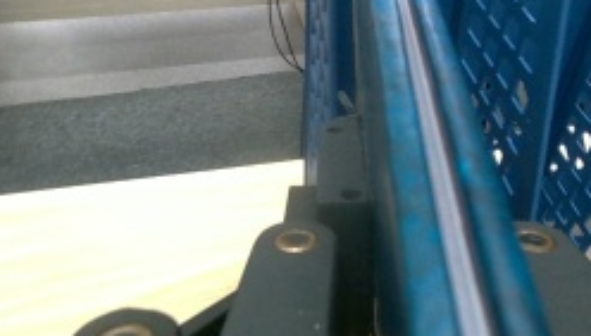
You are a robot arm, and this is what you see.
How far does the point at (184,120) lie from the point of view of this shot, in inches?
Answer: 61.0 in
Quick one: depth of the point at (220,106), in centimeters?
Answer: 159.8 cm
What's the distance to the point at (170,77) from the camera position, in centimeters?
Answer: 168.7 cm
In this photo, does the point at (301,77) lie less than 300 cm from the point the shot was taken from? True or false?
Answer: true
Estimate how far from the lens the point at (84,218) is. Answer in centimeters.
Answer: 41.1 cm
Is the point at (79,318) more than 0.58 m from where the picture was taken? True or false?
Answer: false
